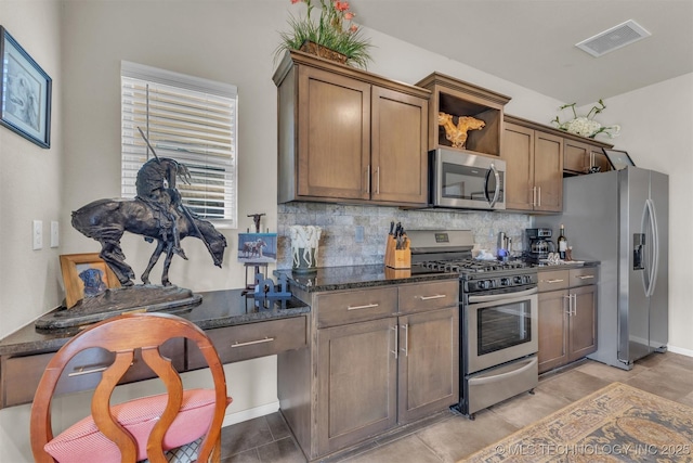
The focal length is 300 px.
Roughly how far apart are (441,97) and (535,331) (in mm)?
2067

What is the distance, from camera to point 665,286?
327 cm

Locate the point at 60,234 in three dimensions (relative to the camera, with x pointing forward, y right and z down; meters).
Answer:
(1.62, -1.53, 0.02)

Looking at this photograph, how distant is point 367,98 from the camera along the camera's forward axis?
7.06ft

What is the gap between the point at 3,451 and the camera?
1.16 metres

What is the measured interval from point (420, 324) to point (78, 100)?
2382 mm

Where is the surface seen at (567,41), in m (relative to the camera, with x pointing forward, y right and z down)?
(2.77, 2.02, -1.73)

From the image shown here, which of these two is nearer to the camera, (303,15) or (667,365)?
(303,15)

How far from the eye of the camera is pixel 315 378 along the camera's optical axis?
5.37ft

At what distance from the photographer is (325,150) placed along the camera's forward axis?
6.65 ft

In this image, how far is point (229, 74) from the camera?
2070mm

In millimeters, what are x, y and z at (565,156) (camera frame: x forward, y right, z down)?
(3395, 2448, -834)

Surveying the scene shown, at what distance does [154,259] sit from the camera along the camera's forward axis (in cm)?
154

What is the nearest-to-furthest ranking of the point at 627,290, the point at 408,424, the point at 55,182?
the point at 55,182 → the point at 408,424 → the point at 627,290

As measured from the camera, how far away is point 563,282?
111 inches

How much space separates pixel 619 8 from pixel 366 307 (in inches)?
118

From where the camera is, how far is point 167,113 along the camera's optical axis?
6.26 ft

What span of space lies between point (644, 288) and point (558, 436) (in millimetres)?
2096

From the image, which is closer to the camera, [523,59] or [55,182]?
[55,182]

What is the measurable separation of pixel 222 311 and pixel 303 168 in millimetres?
975

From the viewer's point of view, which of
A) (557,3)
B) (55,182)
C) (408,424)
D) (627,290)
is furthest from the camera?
(627,290)

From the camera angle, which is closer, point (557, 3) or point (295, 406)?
point (295, 406)

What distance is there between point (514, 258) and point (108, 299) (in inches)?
136
